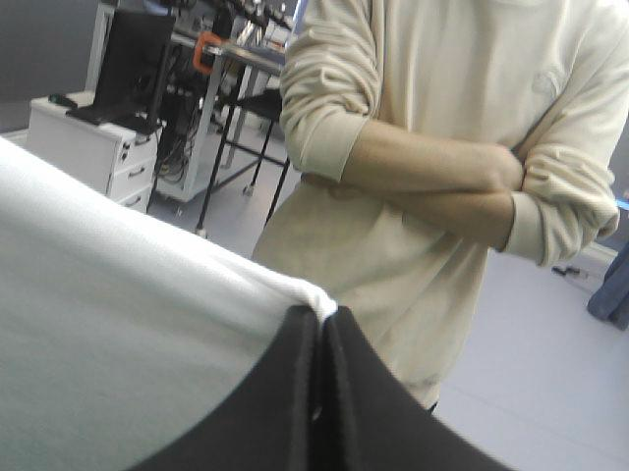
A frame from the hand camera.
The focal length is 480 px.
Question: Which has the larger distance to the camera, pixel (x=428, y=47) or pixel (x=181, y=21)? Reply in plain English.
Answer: Pixel (x=181, y=21) is the farther one.

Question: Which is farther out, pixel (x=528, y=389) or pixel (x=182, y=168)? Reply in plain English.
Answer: Pixel (x=182, y=168), it's more distant.

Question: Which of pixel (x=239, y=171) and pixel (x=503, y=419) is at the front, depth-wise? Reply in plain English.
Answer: Pixel (x=503, y=419) is closer to the camera.

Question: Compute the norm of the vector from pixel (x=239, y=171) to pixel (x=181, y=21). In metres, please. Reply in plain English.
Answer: About 0.91 m, straight-line.

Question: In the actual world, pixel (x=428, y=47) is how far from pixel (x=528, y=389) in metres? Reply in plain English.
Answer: Somewhere around 2.19 m.

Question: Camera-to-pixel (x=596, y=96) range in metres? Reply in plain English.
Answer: Close to 0.51 m.

